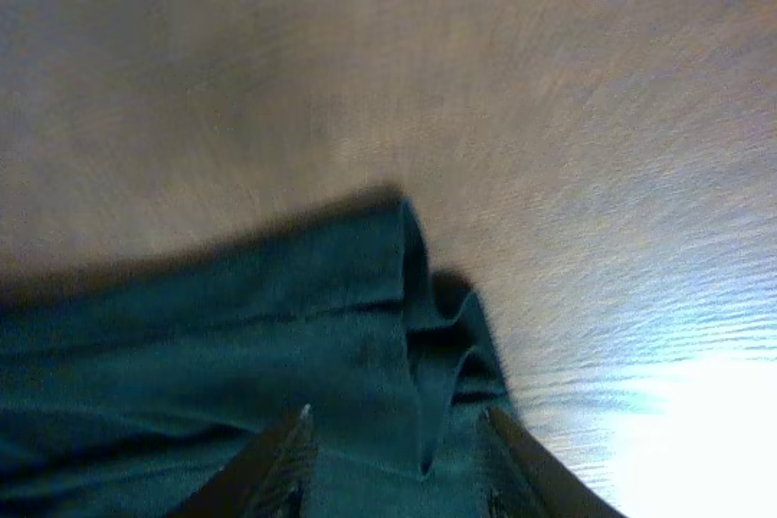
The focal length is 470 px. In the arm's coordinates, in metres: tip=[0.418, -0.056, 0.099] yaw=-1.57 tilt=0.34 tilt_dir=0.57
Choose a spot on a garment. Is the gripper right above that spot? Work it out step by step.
Garment: pixel (111, 389)
Where the gripper would land: (441, 305)
Gap right in the picture ≈ -0.166 m
Gap up in the picture ≈ -0.053 m
Picture right, in the arm's axes = (cos(yaw), sin(yaw)) = (cos(-1.57), sin(-1.57)) = (0.001, -1.000)
Picture up, in the arm's axes = (-sin(yaw), cos(yaw)) = (1.000, 0.001)
Move = gap right × picture right + gap up × picture up = -0.166 × (0.001, -1.000) + (-0.053) × (1.000, 0.001) = (-0.053, 0.166) m
Target = tip + move = (0.418, -0.056) + (-0.053, 0.166) = (0.365, 0.110) m
Distance to move = √((-0.053)² + 0.166²) = 0.174 m
Lined up (within 0.02 m)? 0.174 ≥ 0.02, so no
